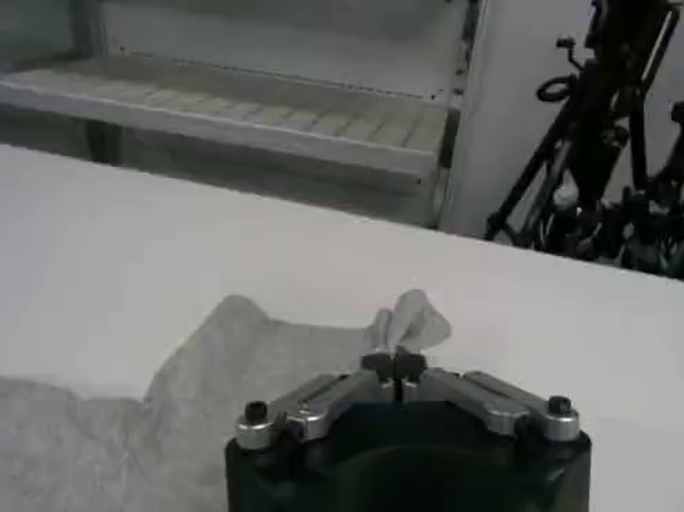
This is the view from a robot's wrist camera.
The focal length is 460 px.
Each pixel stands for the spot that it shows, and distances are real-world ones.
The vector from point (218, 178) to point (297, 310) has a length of 1056 mm.
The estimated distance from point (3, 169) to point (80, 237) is 156 mm.
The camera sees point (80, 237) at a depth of 342 mm.
